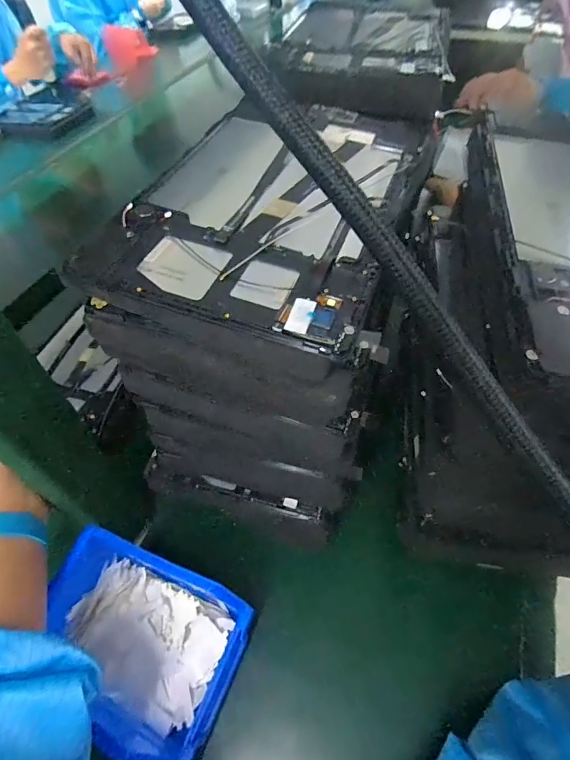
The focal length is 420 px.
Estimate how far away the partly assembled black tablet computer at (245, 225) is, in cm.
26.5
